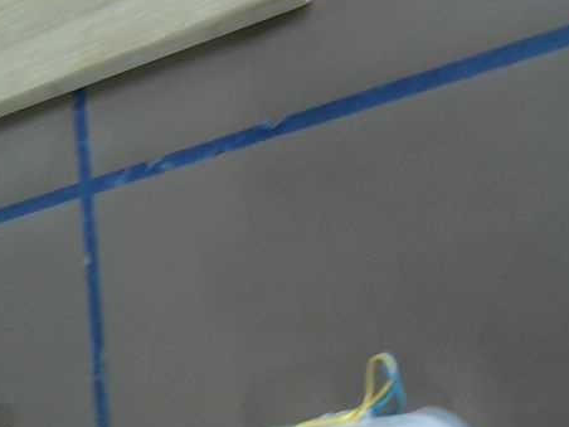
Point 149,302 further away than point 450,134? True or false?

true

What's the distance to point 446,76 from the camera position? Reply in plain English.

Depth: 28.8 cm.

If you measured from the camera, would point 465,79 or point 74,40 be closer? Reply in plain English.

Point 465,79 sits closer.

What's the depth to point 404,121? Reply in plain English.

Looks like 29.3 cm.

